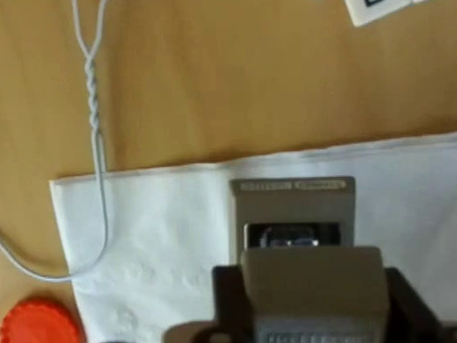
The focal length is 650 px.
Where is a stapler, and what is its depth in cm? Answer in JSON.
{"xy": [294, 199], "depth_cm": 18.0}
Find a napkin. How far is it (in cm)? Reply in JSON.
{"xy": [151, 252], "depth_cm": 24.4}
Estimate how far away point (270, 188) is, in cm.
18.1
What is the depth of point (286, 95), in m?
0.222
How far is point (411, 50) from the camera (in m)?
0.213
